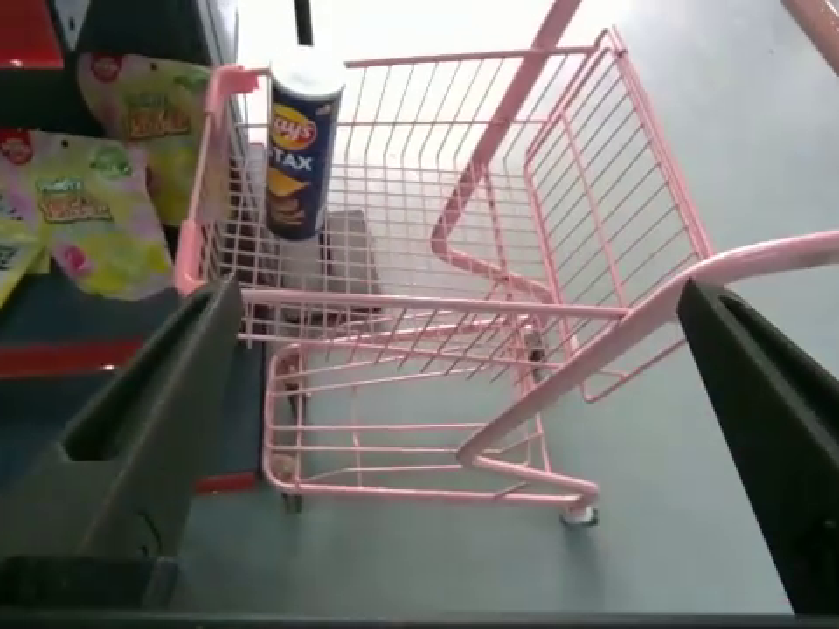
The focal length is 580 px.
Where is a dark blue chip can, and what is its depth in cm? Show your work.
Location: (301, 144)
Edge pixels: (270, 139), (332, 148)
Apparent size = √((332 - 270)² + (148 - 139)²) = 63 px
Physical size ≈ 6.0 cm
Distance = focal length · physical size / apparent size = 580 · 6.0 / 63 = 55.2 cm
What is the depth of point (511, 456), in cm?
119.2
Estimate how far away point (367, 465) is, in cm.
115.0
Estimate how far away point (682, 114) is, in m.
1.89
